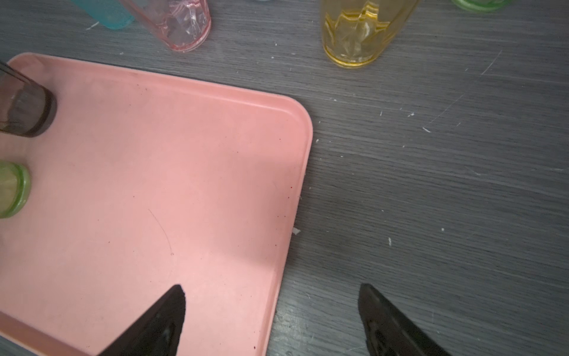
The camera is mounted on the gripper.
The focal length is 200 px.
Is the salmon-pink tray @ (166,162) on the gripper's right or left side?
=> left
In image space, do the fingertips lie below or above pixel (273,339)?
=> above
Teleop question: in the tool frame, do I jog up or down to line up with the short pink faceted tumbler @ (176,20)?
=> up
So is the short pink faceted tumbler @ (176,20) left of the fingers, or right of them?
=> left
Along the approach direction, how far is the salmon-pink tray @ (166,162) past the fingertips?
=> roughly 0.129 m
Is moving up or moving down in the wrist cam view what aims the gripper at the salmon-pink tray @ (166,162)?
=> up
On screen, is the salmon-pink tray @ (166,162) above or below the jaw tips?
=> above
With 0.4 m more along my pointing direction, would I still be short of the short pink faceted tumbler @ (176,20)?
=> no
